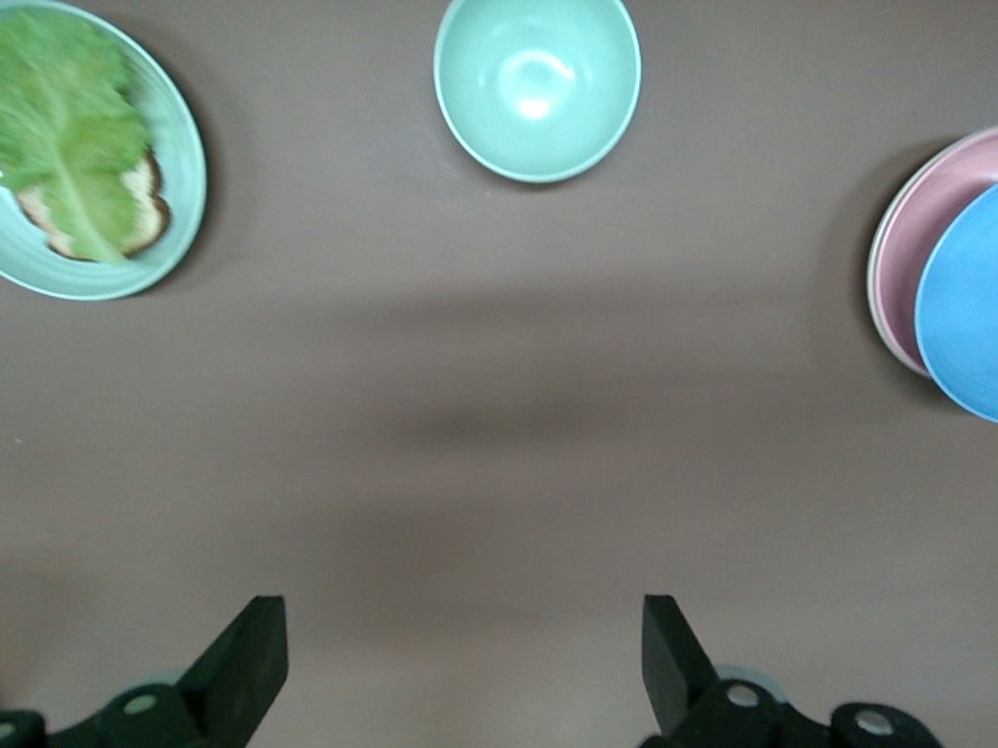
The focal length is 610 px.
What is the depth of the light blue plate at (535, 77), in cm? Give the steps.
Actual size ≈ 13.4 cm
Opposite edges: (437, 91), (638, 91)
Apparent size = 638 - 437 = 201 px
Distance from the camera = focal length × actual size / apparent size = 610 × 13.4 / 201 = 40.7 cm
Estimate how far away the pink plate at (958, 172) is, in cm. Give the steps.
Actual size ≈ 15.5 cm
Opposite edges: (886, 344), (960, 141)
Apparent size = √((960 - 886)² + (344 - 141)²) = 216 px
Distance from the camera = focal length × actual size / apparent size = 610 × 15.5 / 216 = 43.8 cm
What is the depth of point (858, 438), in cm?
52.4
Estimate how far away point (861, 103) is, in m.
0.449
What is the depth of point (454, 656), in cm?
57.4
